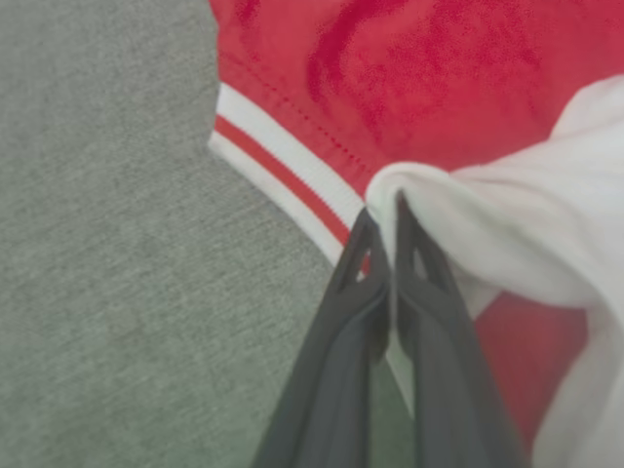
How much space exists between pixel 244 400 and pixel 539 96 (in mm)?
98

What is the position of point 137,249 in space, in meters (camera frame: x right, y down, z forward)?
(-0.043, 0.003, 0.133)

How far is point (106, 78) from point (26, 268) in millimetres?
60

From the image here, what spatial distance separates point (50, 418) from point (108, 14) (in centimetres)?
12.5

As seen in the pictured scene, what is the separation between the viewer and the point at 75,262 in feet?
0.454

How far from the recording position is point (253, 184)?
127 millimetres

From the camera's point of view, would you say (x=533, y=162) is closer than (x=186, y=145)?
Yes

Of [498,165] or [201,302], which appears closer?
[498,165]

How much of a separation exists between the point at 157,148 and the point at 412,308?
9.4 centimetres

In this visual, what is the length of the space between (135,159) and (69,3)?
3.20 inches

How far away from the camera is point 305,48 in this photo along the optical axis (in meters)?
0.121

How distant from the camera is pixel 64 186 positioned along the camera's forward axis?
0.148 meters

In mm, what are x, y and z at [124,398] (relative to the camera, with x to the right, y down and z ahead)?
(-41, 37, 122)

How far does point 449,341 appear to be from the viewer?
0.069m

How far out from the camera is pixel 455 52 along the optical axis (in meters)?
0.114

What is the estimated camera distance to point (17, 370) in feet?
0.441

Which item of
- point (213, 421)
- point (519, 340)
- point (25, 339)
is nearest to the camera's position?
point (519, 340)

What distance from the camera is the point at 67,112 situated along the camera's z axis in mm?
159

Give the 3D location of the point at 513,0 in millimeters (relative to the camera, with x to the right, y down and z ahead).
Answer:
(52, -61, 111)

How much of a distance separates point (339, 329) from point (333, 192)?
4.8 centimetres

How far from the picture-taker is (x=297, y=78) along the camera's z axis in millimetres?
121

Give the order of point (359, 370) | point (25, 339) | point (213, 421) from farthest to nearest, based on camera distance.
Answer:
point (25, 339)
point (213, 421)
point (359, 370)

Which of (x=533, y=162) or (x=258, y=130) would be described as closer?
(x=533, y=162)
